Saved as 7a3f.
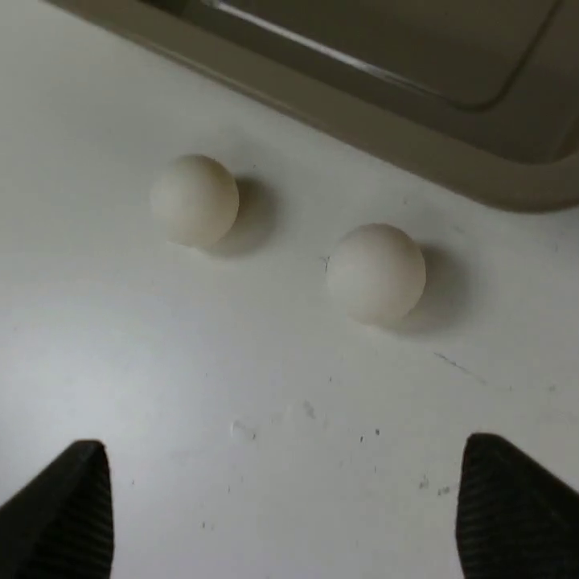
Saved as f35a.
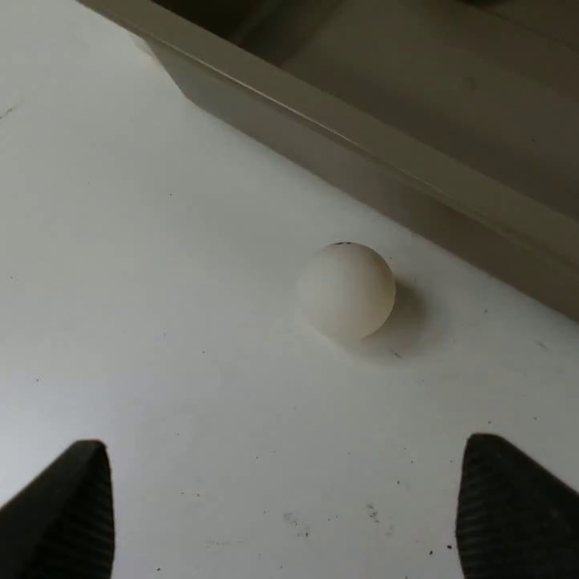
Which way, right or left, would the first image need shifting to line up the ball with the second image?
right

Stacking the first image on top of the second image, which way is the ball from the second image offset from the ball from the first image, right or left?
right

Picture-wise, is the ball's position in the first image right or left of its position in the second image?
left

